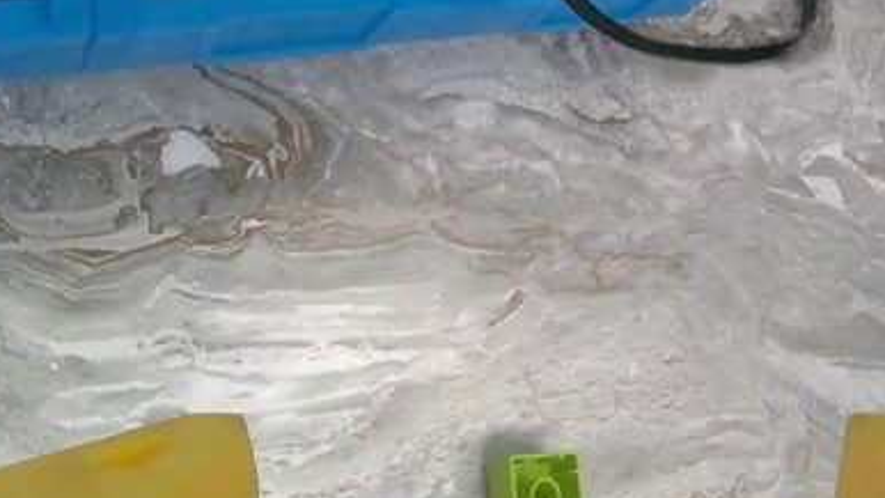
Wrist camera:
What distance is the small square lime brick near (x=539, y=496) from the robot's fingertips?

about 0.283 metres

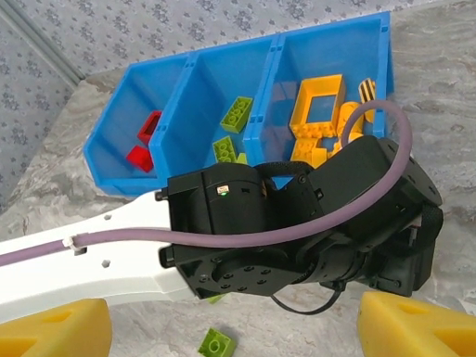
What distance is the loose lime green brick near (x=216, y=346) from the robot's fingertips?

about 0.370 metres

